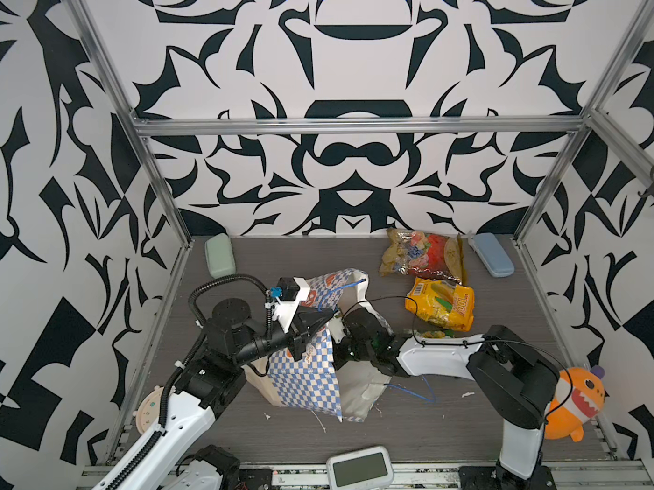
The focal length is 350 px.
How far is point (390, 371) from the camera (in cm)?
69.1
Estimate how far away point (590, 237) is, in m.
0.969
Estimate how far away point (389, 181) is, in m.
1.116
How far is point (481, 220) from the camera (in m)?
1.232
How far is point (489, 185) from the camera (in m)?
1.126
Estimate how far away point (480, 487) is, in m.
0.747
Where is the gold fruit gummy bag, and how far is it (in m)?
(419, 254), 1.111 m
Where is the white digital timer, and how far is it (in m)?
(350, 474), 0.735 m
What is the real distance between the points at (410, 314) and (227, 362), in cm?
59.3
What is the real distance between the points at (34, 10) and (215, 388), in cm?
78.8
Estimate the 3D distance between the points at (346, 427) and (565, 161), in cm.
95.6
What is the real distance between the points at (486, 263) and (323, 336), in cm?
70.0
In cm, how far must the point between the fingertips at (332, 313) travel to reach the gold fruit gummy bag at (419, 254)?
53.0
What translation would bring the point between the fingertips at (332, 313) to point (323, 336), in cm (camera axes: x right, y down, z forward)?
-1.7, 4.3, -0.8
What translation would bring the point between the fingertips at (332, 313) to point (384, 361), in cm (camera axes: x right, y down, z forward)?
10.3, 9.8, 2.6
